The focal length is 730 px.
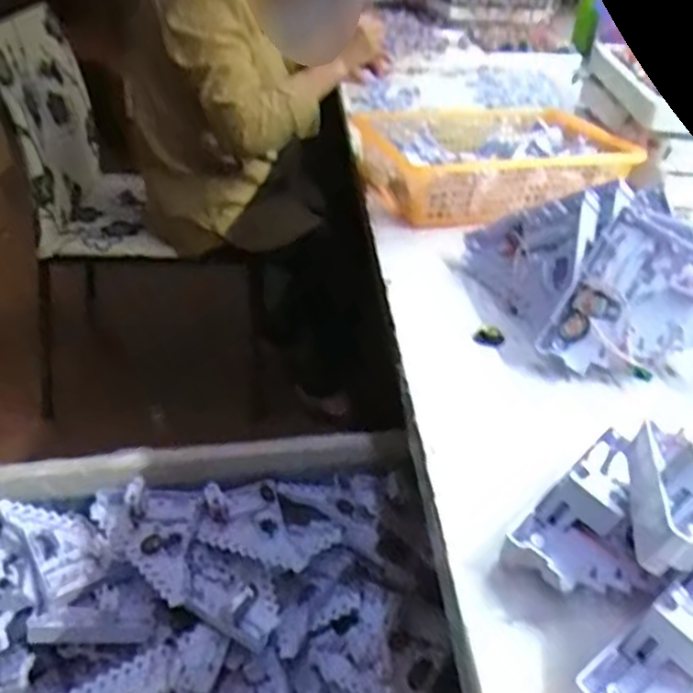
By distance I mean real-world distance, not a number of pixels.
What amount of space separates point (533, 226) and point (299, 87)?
700 millimetres

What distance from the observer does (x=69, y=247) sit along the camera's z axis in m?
1.545

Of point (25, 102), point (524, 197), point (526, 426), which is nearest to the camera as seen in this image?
point (526, 426)

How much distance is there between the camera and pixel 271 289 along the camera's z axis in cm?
170.1

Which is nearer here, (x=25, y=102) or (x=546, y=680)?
(x=546, y=680)

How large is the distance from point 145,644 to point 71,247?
940mm

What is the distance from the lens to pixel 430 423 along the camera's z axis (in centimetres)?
53.3

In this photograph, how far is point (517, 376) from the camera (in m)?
0.602

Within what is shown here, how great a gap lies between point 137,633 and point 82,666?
0.283ft

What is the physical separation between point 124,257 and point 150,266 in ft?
0.217

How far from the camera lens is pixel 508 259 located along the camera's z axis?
0.714 m

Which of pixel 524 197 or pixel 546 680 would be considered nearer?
pixel 546 680

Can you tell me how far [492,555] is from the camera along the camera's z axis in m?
0.430

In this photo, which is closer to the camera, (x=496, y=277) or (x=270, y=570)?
(x=496, y=277)

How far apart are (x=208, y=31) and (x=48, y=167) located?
476 mm

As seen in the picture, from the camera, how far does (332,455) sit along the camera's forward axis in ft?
3.315

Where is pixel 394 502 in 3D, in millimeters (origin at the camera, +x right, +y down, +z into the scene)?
(65, 210, 974)

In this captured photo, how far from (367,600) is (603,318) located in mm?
533

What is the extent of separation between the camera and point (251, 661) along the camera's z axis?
89.2 centimetres

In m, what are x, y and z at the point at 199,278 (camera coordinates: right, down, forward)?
(-0.333, -0.155, 1.646)

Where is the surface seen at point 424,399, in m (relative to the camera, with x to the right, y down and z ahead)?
(0.060, 0.040, 0.557)

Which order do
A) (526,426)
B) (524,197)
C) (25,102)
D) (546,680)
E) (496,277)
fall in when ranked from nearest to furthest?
(546,680), (526,426), (496,277), (524,197), (25,102)

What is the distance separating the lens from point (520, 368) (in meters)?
0.608
